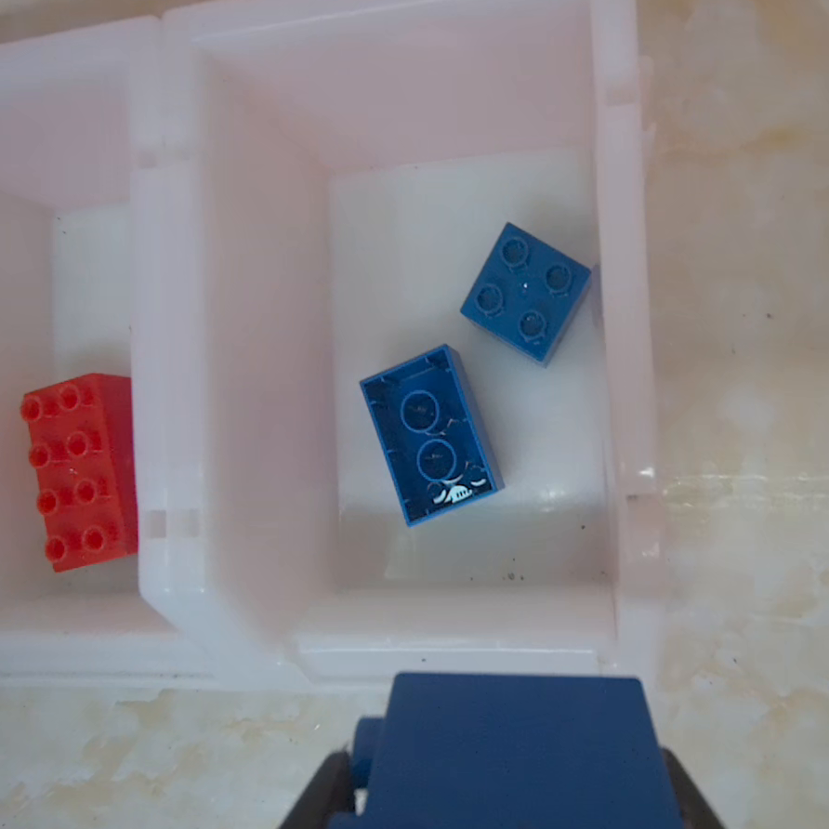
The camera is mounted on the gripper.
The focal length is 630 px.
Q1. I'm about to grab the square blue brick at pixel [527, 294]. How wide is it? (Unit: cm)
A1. 3.3

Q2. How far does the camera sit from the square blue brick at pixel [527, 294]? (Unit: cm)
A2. 20.2

